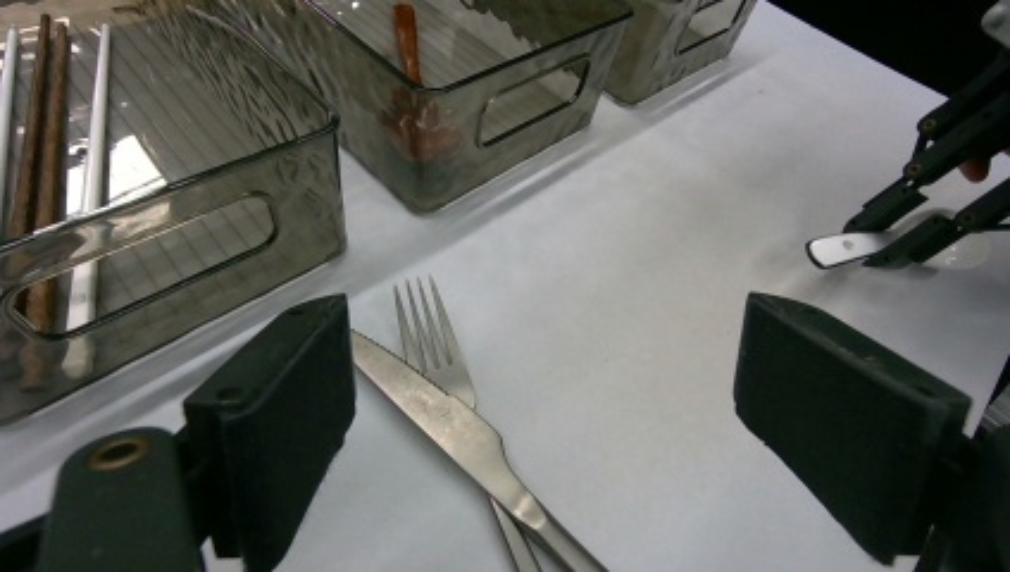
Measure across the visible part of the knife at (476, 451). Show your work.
Physical size ~ 1.9 cm
Endpoints: (462, 466), (496, 432)
Size in pixels = sqrt((496 - 462)**2 + (466 - 432)**2) = 48 px
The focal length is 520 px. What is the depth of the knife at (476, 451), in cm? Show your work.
Depth = focal length * physical size / size in pixels = 520 * 1.9 / 48 = 20.6 cm
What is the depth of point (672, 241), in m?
0.295
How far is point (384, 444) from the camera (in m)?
0.203
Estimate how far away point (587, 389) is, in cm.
23.2
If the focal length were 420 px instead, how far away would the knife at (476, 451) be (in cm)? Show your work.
Depth = focal length * physical size / size in pixels = 420 * 1.9 / 48 = 16.6 cm
